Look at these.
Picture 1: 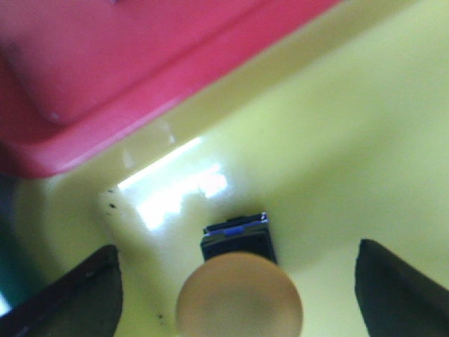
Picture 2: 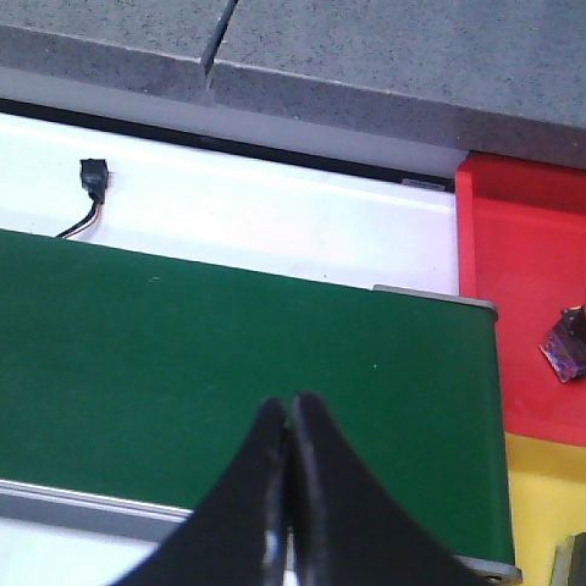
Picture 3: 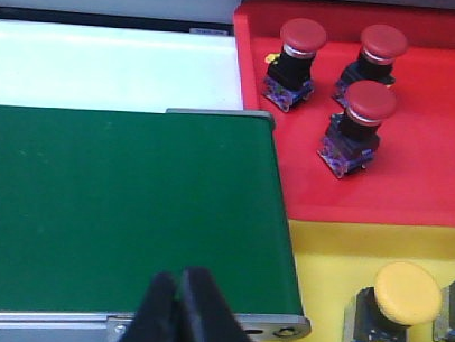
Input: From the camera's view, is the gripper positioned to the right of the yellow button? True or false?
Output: False
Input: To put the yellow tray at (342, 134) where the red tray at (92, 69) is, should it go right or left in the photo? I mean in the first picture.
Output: Left
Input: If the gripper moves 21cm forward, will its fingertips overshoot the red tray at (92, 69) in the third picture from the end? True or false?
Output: True
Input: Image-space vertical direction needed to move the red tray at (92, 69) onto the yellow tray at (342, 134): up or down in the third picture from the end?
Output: Down
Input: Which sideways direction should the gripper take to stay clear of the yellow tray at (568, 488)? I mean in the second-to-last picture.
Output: Left
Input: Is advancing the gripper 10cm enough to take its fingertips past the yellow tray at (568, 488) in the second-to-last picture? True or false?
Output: False
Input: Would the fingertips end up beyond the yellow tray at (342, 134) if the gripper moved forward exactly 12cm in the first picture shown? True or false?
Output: True
